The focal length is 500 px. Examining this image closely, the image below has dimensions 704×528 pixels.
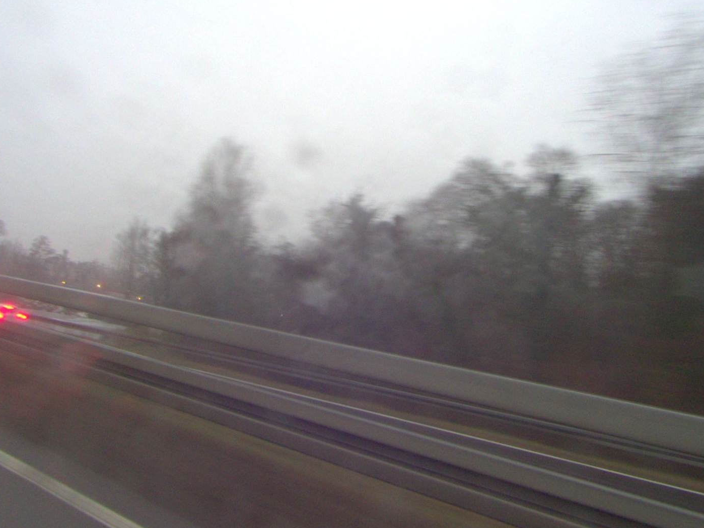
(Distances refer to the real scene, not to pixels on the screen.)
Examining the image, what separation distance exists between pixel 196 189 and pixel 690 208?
145 feet

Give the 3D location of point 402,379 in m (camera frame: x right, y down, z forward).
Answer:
(2.14, 4.78, 21.54)

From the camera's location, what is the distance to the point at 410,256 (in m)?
45.3

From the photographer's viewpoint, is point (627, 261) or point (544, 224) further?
point (544, 224)

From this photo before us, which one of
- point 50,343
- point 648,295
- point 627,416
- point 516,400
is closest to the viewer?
point 50,343

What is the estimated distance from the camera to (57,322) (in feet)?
15.7

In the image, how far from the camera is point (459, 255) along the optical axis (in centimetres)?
4148

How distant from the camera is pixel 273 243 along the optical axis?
57.7m

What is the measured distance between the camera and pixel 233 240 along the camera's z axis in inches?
1993

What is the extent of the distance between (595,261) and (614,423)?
1202cm

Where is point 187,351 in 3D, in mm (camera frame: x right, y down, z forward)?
(-1451, 743, 4304)

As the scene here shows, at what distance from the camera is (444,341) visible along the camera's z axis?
2589cm

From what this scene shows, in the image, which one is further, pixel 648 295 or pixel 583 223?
pixel 583 223

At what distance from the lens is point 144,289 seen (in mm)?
28159

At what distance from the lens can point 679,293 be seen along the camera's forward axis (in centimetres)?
2489

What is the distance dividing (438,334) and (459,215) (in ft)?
100

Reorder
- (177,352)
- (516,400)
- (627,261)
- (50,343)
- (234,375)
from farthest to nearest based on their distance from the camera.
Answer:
(627,261) → (234,375) → (516,400) → (50,343) → (177,352)

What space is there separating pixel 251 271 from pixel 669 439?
151ft

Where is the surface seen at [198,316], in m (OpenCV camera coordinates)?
(-1.28, 0.42, 4.06)

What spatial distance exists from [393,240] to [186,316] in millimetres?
40510

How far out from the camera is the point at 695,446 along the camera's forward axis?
59.2 feet

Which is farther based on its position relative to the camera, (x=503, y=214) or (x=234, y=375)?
(x=503, y=214)

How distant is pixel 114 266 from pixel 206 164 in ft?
79.4
